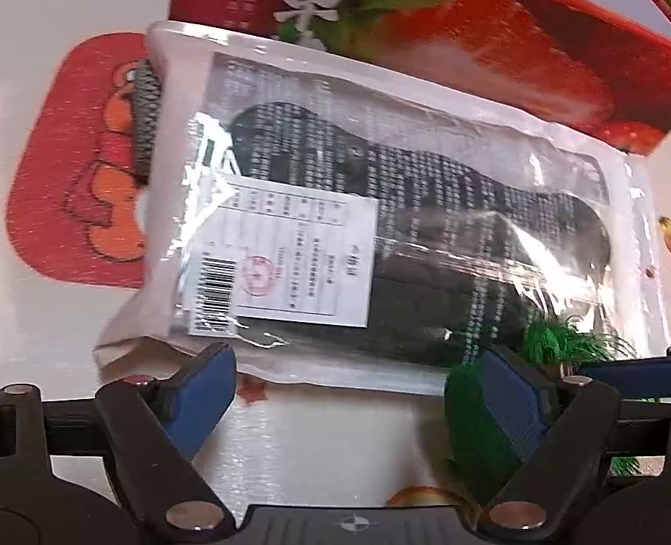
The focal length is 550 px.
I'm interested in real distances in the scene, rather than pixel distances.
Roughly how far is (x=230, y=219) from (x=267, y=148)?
0.03 meters

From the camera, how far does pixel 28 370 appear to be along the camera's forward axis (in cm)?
18.8

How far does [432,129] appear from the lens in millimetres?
238

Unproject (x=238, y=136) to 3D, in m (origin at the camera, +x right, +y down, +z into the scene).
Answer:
(-0.037, -0.051, 0.201)

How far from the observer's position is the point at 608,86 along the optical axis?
0.26 m

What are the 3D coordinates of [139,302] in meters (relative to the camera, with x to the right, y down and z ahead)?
(-0.068, 0.011, 0.183)

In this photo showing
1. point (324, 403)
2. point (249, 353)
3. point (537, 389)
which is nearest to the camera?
point (537, 389)

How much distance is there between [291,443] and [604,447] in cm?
14.9

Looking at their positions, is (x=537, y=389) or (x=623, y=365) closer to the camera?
(x=537, y=389)

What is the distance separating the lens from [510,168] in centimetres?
24.7

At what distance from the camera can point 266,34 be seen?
0.748 ft

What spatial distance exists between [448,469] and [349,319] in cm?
7.8

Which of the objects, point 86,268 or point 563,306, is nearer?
point 86,268

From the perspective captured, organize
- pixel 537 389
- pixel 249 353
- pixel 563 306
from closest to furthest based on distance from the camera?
pixel 537 389
pixel 249 353
pixel 563 306

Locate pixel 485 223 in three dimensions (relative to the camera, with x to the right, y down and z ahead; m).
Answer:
(0.065, -0.021, 0.232)

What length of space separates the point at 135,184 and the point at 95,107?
0.196ft

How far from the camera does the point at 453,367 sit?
22.1 centimetres

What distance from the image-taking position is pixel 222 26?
22.2 centimetres

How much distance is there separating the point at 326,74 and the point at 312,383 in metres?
0.13

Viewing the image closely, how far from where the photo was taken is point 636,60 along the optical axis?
0.25m

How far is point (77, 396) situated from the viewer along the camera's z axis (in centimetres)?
19.1

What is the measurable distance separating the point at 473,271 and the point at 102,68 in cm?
23.2

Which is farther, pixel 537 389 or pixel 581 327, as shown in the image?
pixel 581 327
